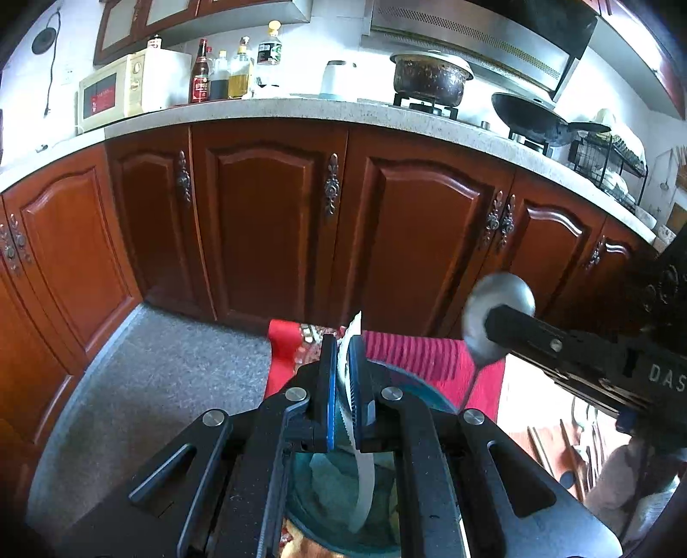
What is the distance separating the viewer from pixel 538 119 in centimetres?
51.7

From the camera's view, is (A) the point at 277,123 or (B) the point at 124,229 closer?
(A) the point at 277,123

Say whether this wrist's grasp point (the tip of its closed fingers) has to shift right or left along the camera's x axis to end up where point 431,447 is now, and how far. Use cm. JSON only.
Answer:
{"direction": "right", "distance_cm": 2.2}

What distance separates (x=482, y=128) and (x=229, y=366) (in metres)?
1.086

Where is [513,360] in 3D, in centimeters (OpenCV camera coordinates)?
(21.2, 9.8, 26.2)

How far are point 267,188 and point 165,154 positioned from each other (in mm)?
330

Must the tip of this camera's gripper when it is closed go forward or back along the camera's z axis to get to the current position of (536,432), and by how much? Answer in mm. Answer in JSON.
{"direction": "forward", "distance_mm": 92}

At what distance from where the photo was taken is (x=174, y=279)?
814 mm

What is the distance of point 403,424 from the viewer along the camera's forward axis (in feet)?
0.202

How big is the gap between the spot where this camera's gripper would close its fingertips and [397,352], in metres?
0.158

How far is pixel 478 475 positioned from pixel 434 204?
604mm

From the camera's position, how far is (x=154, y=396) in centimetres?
66.8

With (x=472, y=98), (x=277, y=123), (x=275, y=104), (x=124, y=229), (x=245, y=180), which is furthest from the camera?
(x=472, y=98)

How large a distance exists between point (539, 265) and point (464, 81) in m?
0.579

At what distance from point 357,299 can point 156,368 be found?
762 millimetres

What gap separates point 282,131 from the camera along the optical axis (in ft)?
1.678

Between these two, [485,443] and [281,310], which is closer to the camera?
[485,443]

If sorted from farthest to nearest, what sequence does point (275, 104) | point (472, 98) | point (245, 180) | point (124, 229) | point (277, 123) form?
point (472, 98) > point (124, 229) > point (245, 180) > point (277, 123) > point (275, 104)

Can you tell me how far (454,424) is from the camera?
0.065 meters

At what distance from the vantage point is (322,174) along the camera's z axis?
0.564 m

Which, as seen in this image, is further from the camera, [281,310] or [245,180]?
[281,310]

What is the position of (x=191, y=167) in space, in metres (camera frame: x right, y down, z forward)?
(-0.390, -0.297, 0.570)

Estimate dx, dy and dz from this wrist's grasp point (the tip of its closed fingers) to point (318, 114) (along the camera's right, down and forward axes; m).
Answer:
(-0.044, -0.376, 0.338)

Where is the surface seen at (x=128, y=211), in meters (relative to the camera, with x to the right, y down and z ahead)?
(-0.719, -0.234, 0.664)

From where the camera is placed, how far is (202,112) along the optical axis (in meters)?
0.475

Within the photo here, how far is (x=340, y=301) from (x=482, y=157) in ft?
1.796

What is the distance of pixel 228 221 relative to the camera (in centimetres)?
66.3
